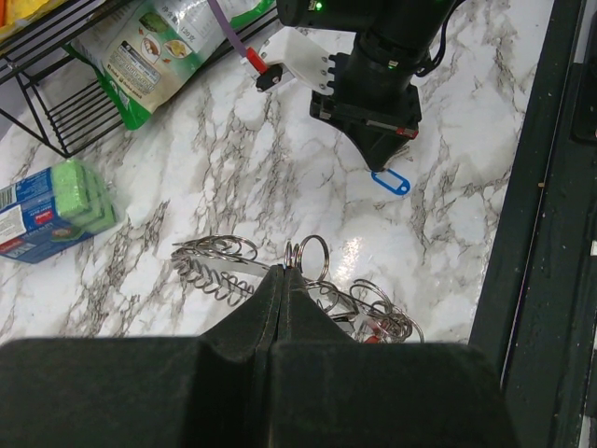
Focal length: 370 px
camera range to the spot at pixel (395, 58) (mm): 279
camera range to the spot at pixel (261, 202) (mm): 440
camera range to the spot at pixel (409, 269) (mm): 380
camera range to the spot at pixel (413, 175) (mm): 417
